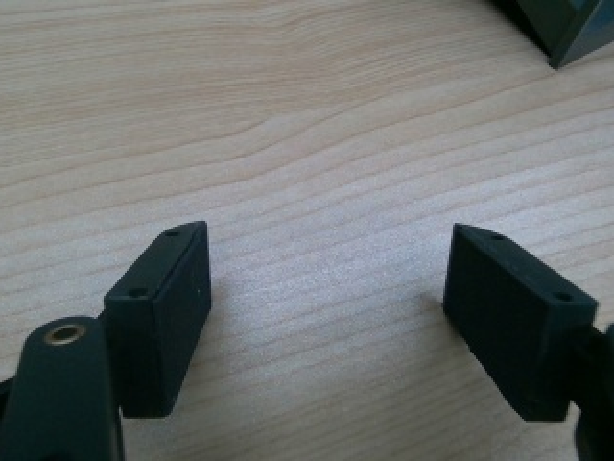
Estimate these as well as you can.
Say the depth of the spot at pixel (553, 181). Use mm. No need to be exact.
About 132 mm
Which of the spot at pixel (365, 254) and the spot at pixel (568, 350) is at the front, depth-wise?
The spot at pixel (568, 350)
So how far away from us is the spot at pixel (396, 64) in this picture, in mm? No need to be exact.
About 156 mm
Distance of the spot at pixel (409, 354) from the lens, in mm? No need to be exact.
About 103 mm
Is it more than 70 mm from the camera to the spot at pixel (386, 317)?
Yes
